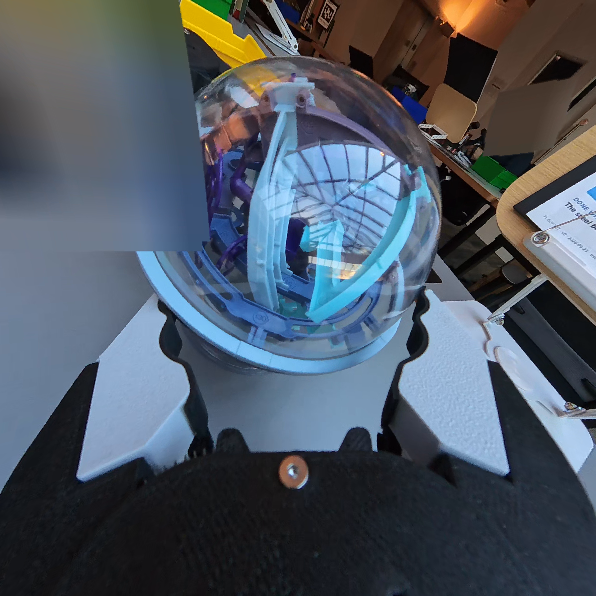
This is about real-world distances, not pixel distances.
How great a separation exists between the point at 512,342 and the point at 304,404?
0.383 metres

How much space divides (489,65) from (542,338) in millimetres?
1439

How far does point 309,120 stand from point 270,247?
5.0 centimetres

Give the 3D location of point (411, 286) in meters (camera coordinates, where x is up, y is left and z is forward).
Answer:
(0.005, -0.049, 0.108)

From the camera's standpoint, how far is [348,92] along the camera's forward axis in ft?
0.328

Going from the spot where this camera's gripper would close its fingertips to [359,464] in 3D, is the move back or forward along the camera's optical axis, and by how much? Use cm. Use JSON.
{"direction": "back", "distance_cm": 10.2}

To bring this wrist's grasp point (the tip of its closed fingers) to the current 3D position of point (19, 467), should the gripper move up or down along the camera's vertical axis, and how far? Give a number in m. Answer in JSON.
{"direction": "down", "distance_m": 0.050}

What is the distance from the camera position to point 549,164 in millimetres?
262

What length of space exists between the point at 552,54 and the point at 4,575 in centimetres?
558.3

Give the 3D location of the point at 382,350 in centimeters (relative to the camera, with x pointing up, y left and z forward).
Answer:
(-5.5, -8.8, 26.1)

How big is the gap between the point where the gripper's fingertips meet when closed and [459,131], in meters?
2.123

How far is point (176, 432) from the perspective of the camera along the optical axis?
0.065 metres

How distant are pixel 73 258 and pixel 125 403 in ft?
0.549

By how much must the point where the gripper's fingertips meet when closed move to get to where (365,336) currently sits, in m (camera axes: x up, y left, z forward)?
(-0.030, -0.032, -0.042)

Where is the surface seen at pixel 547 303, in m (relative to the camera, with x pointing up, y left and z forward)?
(-0.019, -0.911, 0.915)

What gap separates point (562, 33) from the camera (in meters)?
3.131

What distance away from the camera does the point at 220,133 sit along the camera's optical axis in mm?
95

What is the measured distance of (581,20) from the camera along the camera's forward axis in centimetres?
299.5

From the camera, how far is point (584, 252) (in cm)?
22.8

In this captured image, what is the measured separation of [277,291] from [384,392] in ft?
0.599

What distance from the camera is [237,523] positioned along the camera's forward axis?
0.043 meters

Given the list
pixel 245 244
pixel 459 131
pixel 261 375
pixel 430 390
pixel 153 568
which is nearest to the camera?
pixel 153 568

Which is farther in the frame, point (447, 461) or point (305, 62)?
point (305, 62)

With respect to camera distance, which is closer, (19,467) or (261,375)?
(19,467)

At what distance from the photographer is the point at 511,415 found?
2.53 inches

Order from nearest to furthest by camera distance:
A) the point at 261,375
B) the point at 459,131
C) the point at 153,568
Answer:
the point at 153,568 → the point at 261,375 → the point at 459,131

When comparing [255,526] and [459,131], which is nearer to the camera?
[255,526]
